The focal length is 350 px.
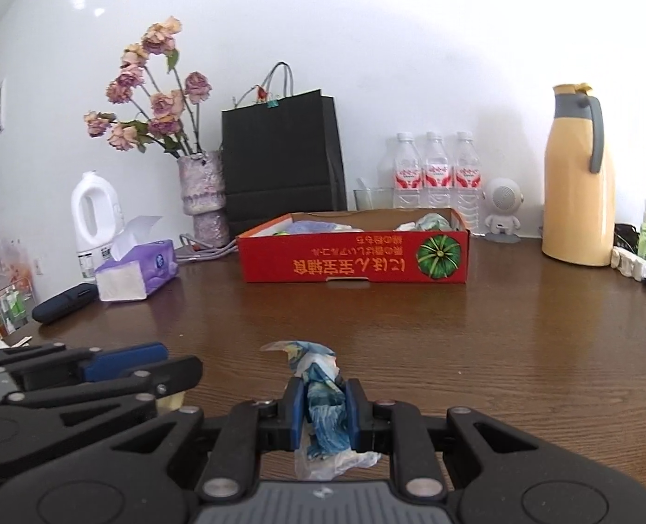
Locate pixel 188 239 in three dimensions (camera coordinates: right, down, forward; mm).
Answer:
(-306, -58, 753)

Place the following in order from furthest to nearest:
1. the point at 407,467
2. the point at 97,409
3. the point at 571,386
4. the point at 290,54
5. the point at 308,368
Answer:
the point at 290,54
the point at 571,386
the point at 308,368
the point at 97,409
the point at 407,467

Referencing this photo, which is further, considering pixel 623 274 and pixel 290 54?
pixel 290 54

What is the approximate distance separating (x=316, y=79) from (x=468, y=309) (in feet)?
2.063

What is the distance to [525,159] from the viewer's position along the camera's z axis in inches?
25.02

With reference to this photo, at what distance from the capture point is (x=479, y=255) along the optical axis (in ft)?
1.803

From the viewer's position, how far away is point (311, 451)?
113 mm

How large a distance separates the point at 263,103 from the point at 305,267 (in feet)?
1.384

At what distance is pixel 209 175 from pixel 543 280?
704 millimetres

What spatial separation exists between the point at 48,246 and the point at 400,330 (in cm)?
162.7

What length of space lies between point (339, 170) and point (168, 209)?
0.533 m

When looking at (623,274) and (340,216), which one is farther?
(340,216)

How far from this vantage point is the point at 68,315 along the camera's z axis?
0.473 m

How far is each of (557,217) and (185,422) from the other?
1.981 ft

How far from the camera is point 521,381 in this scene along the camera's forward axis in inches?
8.65

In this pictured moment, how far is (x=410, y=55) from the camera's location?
64.9 cm

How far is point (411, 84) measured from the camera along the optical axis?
0.669m

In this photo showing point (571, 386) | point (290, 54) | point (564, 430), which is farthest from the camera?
point (290, 54)

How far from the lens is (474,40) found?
1.943 feet

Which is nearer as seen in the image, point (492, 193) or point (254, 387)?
point (254, 387)

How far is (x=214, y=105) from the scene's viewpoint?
814 millimetres

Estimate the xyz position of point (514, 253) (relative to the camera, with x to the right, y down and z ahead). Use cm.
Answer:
(33.8, -2.3, 54.8)

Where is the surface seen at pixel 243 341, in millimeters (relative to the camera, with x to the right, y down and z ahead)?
(-80, 78, 331)
